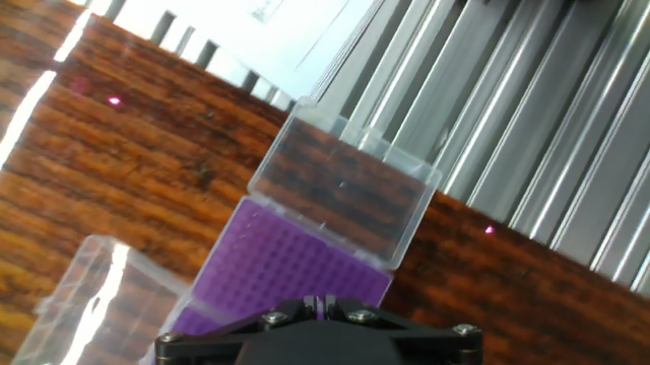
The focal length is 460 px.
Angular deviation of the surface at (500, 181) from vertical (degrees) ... 90
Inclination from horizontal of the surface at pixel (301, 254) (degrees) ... 3
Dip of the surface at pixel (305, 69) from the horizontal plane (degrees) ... 1
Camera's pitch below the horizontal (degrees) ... 87
